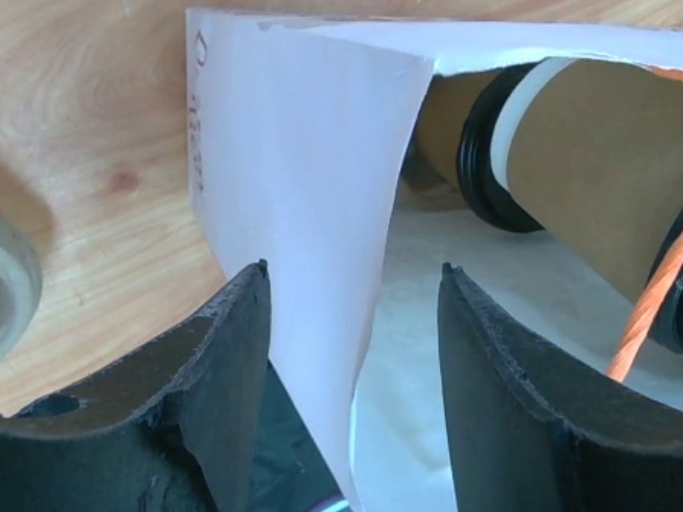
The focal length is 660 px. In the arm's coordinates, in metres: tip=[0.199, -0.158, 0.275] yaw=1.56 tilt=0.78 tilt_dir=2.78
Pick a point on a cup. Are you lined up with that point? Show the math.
Cup: at (618, 170)
Spot straight below the gripper: (209, 156)
Error right in the picture ≈ 0.095 m
Error up in the picture ≈ 0.018 m (as if seen from straight overhead; perspective puts the point's pixel below the landing spot)
Picture right, in the arm's axes = (cos(yaw), sin(yaw)) = (cos(1.56), sin(1.56)) = (0.011, 1.000)
Picture up, in the arm's axes = (-sin(yaw), cos(yaw)) = (-1.000, 0.011)
Move = error right × picture right + error up × picture up = 0.095 × (0.011, 1.000) + 0.018 × (-1.000, 0.011) = (-0.017, 0.095) m
Goal = tip + move = (0.199, -0.158) + (-0.017, 0.095) = (0.182, -0.063) m
Distance to move = √((-0.017)² + 0.095²) = 0.097 m
Lined up (within 0.02 m)? 0.097 ≥ 0.02, so no
